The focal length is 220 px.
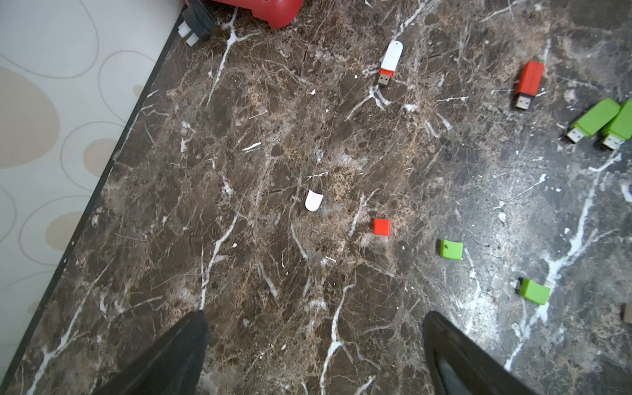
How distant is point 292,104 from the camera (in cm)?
29.0

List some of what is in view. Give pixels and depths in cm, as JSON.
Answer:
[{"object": "white usb drive", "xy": [389, 63], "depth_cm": 26.9}, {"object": "white cover", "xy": [313, 201], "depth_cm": 25.9}]

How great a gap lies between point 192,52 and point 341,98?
23.5 cm

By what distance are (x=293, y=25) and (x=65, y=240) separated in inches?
17.45

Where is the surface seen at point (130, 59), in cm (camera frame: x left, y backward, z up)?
(27.7, -33.5, 19.6)

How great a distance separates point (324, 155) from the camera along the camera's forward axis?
27.2cm

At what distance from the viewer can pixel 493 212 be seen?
0.233m

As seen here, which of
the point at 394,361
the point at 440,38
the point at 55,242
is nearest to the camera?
the point at 394,361

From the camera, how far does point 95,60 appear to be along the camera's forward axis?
302 millimetres

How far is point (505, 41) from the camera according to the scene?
0.259m

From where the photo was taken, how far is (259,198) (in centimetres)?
27.6

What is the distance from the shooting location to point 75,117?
0.300m

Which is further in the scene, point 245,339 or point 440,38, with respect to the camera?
point 440,38

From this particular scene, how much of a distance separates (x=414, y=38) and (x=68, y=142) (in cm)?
47.7

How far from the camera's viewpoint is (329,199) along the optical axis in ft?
0.862

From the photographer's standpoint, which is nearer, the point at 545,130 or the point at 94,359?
the point at 545,130

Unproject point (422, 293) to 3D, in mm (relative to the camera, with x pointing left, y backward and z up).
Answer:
(-114, -231, -94)

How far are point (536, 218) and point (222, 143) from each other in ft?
1.207
